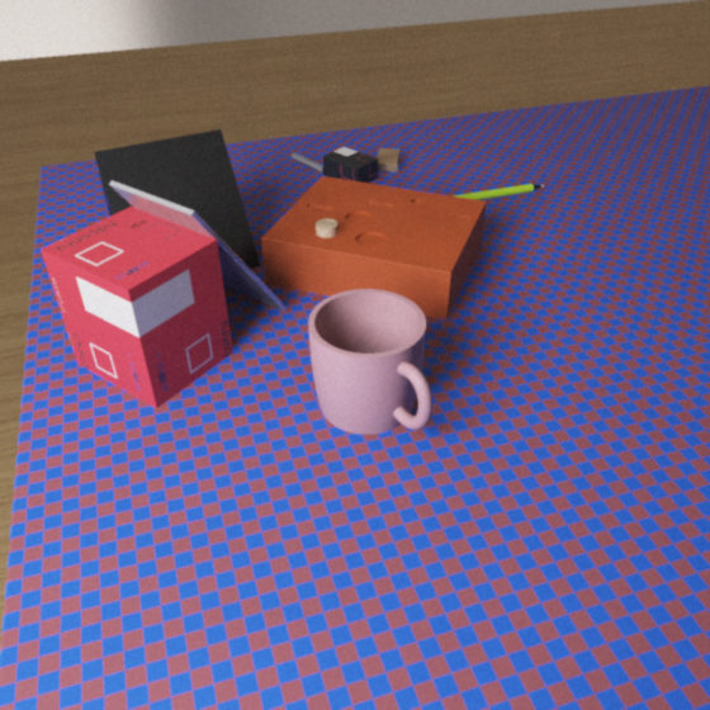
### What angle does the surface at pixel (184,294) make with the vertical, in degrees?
0 deg.

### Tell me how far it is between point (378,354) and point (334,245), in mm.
204 millimetres.

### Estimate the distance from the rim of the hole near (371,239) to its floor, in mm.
3 millimetres.

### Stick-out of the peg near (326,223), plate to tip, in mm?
9 millimetres.

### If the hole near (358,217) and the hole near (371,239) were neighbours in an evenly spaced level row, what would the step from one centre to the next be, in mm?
46 millimetres.

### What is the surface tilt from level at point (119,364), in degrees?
90 deg.

